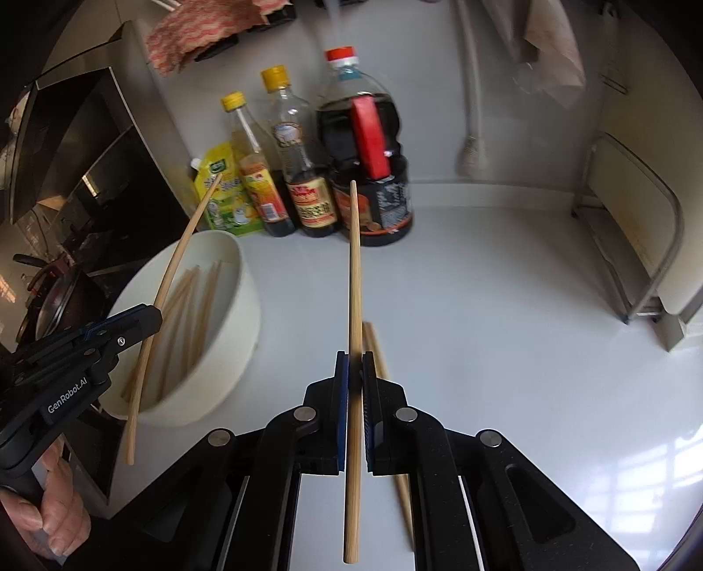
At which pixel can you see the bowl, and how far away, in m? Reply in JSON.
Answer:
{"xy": [245, 282], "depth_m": 0.268}

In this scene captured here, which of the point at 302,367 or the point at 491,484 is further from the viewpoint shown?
the point at 302,367

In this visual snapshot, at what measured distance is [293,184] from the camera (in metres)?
0.34

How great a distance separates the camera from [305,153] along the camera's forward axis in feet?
1.01

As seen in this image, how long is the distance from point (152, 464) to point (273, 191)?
16.40 inches

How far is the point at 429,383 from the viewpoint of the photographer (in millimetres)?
238

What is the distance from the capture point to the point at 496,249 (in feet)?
1.05

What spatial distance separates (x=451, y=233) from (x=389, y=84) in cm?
22.7

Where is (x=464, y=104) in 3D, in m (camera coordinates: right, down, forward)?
(0.149, -0.261, 0.270)

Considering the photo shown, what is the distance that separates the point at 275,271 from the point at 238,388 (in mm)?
179

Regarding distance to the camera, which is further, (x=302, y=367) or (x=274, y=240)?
(x=274, y=240)

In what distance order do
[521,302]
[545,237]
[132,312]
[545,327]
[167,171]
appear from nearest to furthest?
[132,312], [545,327], [521,302], [545,237], [167,171]

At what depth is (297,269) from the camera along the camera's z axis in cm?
37.4

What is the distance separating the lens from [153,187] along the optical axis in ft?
1.17

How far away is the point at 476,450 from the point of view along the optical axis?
62mm

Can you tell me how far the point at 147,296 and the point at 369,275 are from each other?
37.9 centimetres

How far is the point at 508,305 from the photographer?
26.6 centimetres

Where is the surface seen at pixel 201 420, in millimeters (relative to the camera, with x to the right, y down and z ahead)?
(-177, 142, 256)
